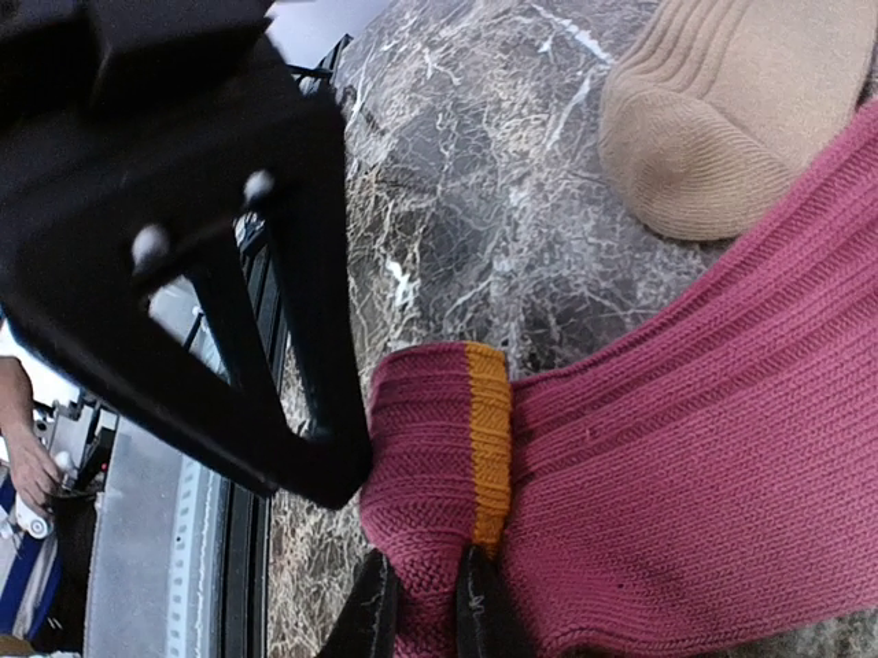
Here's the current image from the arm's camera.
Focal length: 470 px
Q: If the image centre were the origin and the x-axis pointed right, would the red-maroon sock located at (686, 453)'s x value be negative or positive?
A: positive
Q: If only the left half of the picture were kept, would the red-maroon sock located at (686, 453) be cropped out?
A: yes
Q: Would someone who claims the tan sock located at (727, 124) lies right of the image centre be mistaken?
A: no
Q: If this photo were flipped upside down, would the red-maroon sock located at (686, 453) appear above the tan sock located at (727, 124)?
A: yes
